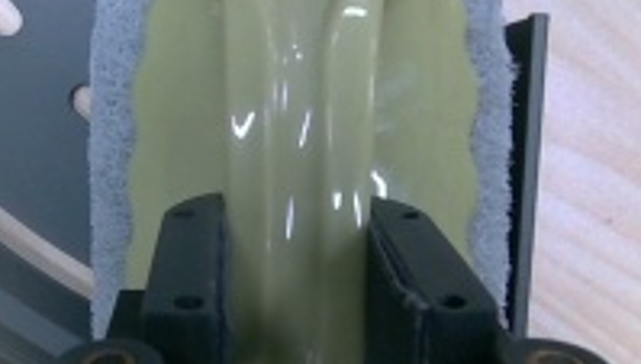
Looking at the spot at x=210, y=265 and the spot at x=62, y=30, the one further back is the spot at x=62, y=30.
Of the spot at x=462, y=91 and the spot at x=275, y=17, nearest the camera position is the spot at x=275, y=17.
Between the spot at x=185, y=56 and the spot at x=639, y=165, the one that comes first in depth is the spot at x=185, y=56.
The picture puts the spot at x=417, y=156 at a depth of 12.0 centimeters.
Going straight from the spot at x=210, y=265 to the spot at x=62, y=30 covers 11.7 centimeters.
The spot at x=185, y=56 and the spot at x=462, y=91 are 4.8 centimeters apart.
